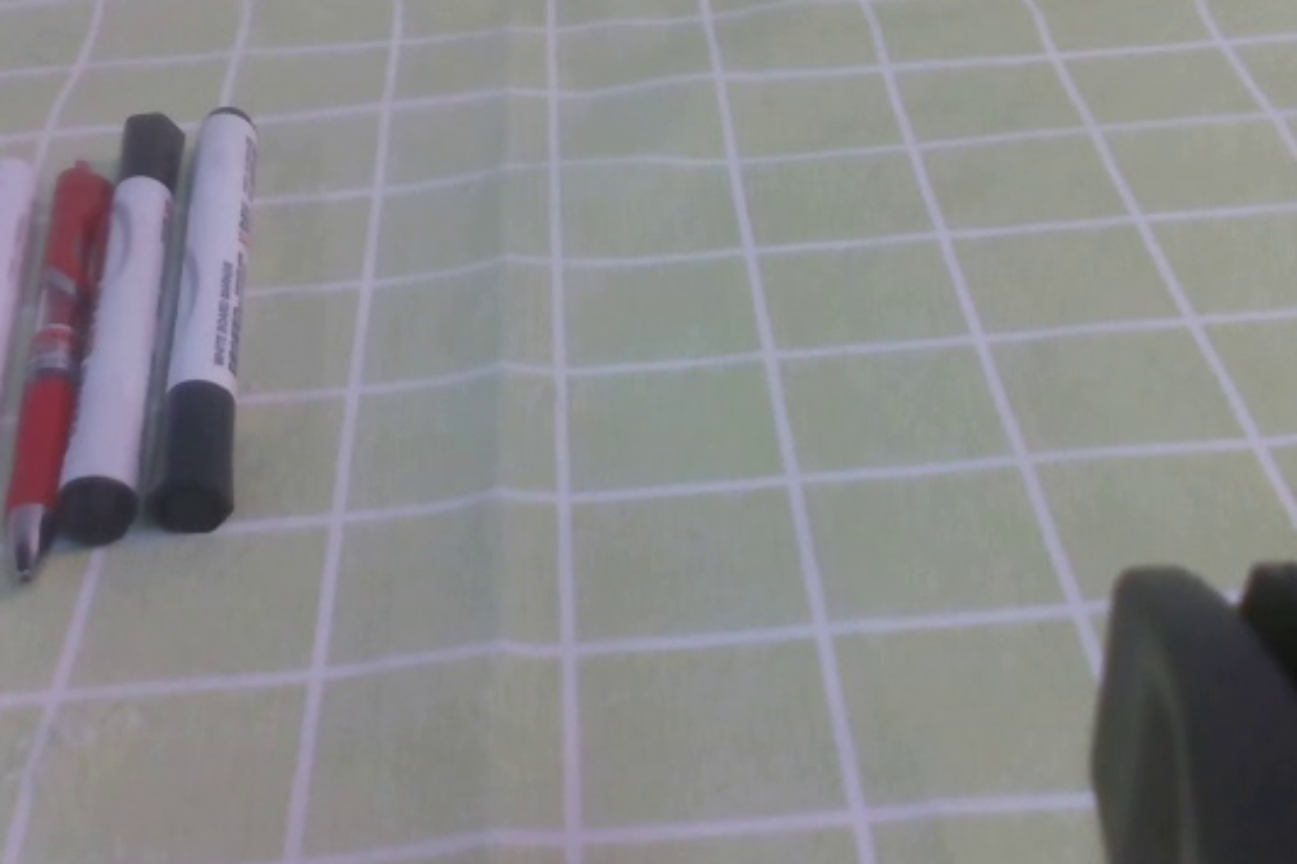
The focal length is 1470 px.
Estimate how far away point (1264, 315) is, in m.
0.33
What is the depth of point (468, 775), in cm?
25.7
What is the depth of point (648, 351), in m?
0.34
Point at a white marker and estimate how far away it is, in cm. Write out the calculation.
Location: (98, 502)
Edge pixels: (92, 326), (157, 334)
Size in the image = √((157 - 92)² + (334 - 326)²) = 65 px
Actual size ≈ 1.4 cm
Distance = focal length · actual size / size in the image = 1470 · 1.4 / 65 = 31.7 cm
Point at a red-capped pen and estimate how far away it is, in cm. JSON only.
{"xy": [81, 198], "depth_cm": 37.7}
